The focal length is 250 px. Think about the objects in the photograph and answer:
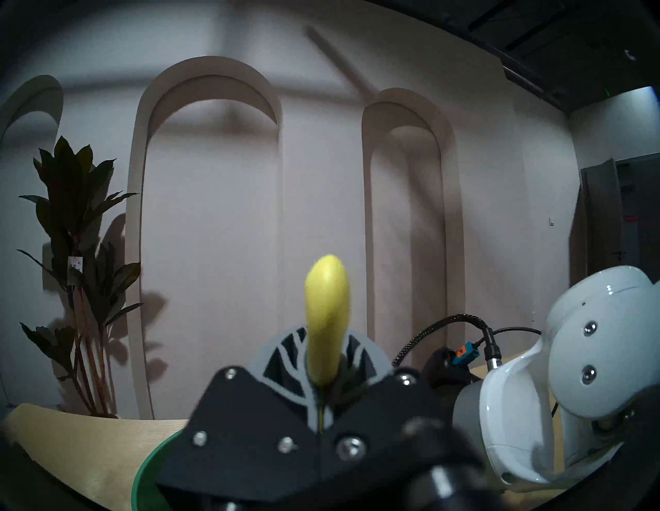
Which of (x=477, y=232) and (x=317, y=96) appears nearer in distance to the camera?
(x=317, y=96)

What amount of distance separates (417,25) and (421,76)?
56.0cm

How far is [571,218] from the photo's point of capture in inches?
103.22

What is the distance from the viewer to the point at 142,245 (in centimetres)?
132.3

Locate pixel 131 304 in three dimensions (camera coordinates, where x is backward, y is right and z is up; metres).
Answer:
(-1.200, -1.009, -0.269)

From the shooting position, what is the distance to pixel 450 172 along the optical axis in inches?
72.85

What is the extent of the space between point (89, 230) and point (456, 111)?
2.513 m

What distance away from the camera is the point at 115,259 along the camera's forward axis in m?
1.106

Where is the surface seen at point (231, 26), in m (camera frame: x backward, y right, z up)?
(-1.305, -0.569, 1.406)

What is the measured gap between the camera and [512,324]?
188.7 cm

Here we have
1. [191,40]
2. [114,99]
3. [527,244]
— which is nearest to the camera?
[114,99]

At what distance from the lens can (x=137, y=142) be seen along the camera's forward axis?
1198mm

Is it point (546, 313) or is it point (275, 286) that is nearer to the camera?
point (275, 286)

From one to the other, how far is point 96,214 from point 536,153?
384.5 centimetres

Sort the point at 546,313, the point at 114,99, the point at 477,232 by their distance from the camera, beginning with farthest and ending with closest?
1. the point at 546,313
2. the point at 477,232
3. the point at 114,99

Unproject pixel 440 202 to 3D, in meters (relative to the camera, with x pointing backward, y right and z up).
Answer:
(-1.938, 0.926, 0.409)

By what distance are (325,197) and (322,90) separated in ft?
2.243

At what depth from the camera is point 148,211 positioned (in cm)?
133.4

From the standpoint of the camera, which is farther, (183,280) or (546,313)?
(546,313)

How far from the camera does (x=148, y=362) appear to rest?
1305 millimetres

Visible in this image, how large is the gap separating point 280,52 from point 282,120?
1.525 feet

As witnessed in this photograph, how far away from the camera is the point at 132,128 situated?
3.732 feet

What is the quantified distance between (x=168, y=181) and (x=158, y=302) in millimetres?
699
